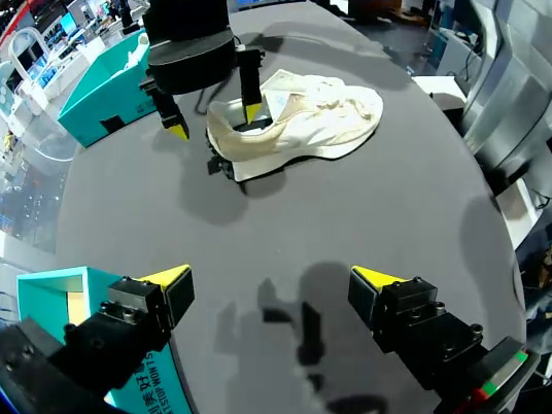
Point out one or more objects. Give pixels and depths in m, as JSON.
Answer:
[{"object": "sneaker", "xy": [309, 122], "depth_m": 0.266}]

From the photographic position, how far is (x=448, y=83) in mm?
672

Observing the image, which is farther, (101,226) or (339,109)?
(101,226)

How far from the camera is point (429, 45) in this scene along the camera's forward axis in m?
1.69

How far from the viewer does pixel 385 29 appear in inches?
73.56

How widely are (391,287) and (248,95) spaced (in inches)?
9.45

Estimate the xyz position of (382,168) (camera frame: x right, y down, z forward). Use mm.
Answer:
(170, -60, 315)

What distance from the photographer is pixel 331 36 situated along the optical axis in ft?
1.62

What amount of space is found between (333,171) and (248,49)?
0.21 metres

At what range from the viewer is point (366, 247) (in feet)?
0.90

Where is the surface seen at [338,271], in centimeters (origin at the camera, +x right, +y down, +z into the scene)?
(8.0, 8.5, 26.8)

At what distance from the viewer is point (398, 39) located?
5.719 ft

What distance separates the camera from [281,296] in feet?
0.87

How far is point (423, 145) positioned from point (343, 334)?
0.34m

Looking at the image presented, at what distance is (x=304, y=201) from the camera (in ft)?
1.02

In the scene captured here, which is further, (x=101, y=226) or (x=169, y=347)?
(x=101, y=226)

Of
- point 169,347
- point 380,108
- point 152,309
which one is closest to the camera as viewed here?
point 152,309

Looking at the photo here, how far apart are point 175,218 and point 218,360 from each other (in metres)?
0.23
